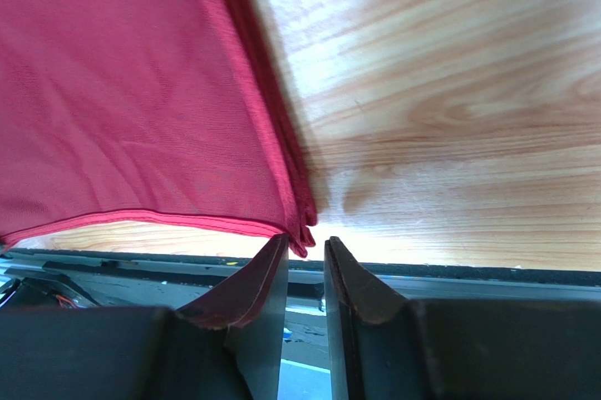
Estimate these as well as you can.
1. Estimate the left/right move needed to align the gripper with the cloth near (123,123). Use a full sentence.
Taken left-right from the claw, the cloth near (123,123) is located 3.1 in left.
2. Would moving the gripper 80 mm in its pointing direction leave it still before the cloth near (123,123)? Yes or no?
no
